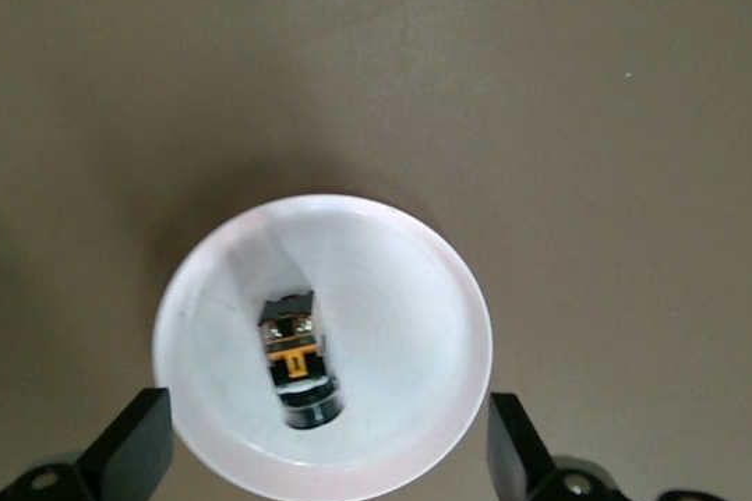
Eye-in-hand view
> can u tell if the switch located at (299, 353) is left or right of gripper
left
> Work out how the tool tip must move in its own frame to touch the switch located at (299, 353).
left by 2.5 cm / down by 2.8 cm / forward by 11.1 cm
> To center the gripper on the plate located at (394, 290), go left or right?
right
